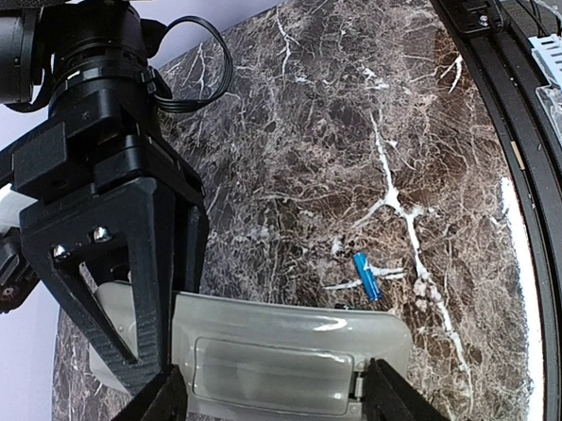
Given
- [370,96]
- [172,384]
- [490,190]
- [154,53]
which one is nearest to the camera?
[172,384]

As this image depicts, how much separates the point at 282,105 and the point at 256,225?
0.16m

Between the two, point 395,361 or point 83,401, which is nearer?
point 395,361

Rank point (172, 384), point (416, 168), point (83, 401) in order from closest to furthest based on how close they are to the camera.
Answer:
point (172, 384)
point (416, 168)
point (83, 401)

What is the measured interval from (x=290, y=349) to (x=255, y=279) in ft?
0.72

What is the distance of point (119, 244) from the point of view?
109mm

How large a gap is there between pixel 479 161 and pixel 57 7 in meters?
0.33

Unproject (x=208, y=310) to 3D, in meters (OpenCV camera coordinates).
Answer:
(-0.026, 0.036, 0.112)

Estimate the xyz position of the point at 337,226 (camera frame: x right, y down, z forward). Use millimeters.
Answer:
(52, 14, 297)

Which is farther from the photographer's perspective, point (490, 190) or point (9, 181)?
point (490, 190)

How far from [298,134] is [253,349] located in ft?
0.96

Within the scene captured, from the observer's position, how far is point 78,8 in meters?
0.13

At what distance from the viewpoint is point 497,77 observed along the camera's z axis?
0.26 metres

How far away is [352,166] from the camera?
31.2 cm

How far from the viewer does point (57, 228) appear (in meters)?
0.10

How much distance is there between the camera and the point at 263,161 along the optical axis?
371 mm

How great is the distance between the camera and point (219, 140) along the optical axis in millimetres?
426

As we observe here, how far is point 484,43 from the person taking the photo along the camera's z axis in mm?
281

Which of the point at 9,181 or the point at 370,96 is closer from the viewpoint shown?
the point at 9,181

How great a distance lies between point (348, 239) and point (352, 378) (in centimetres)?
19.6

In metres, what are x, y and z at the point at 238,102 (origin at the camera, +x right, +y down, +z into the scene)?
(-0.059, -0.152, 0.437)

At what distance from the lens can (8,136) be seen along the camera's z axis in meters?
0.48

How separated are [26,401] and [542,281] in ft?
2.52
